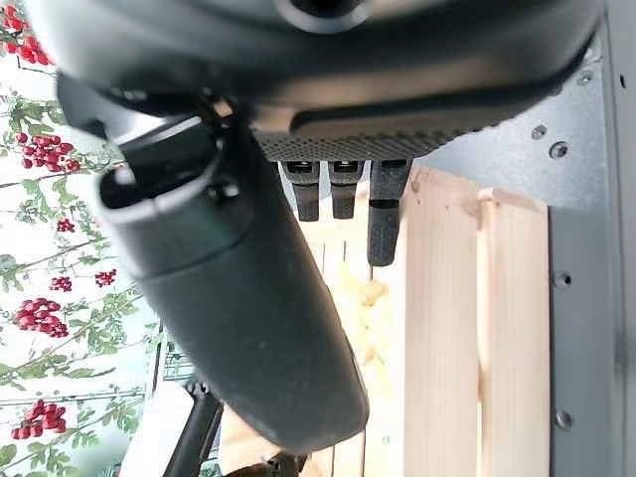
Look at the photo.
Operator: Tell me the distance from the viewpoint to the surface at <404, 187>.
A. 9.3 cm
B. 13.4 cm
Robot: B. 13.4 cm
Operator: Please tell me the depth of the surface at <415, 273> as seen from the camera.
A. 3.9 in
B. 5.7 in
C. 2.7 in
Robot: B. 5.7 in
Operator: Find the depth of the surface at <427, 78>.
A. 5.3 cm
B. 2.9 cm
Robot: A. 5.3 cm
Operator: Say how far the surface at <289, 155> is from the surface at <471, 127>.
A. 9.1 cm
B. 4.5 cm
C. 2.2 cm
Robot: B. 4.5 cm
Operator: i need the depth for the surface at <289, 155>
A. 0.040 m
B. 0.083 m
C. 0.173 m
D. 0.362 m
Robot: B. 0.083 m
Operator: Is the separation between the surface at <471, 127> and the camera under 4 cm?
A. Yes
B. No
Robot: B. No
